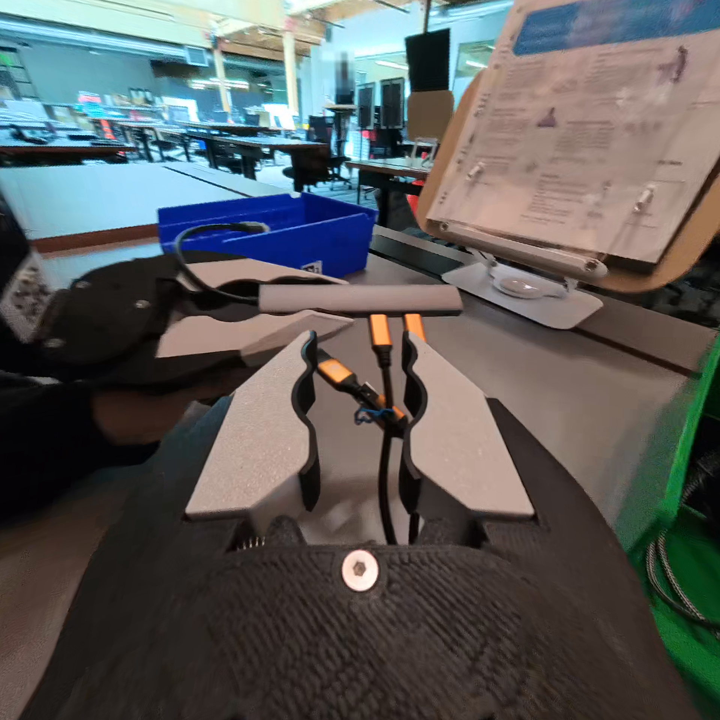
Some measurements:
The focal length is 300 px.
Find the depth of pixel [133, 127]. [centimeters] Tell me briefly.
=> From the lens, pixel [133, 127] is about 414.2 centimetres away.
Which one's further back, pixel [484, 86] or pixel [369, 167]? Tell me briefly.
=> Comparing how far pixel [484, 86] and pixel [369, 167] are from the camera, the farther is pixel [369, 167].
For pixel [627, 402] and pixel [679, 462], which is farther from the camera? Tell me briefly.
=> Given pixel [627, 402] and pixel [679, 462], the farther one from the lens is pixel [627, 402].
